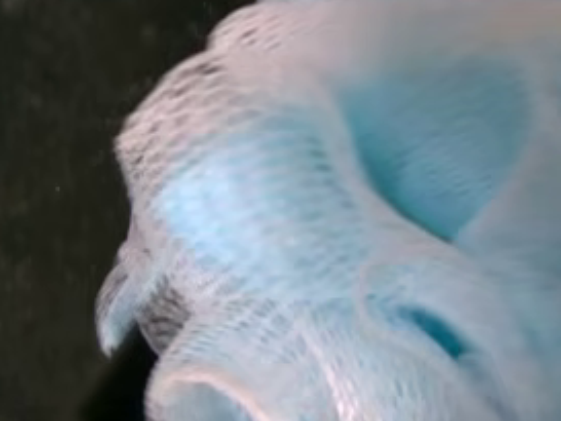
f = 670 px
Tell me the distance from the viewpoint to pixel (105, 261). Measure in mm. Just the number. 136
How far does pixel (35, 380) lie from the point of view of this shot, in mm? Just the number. 147
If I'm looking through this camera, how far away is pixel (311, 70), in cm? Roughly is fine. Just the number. 8
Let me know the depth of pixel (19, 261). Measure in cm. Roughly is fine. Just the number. 14
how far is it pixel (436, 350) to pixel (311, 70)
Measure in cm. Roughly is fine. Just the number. 4
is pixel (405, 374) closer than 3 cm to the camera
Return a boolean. false
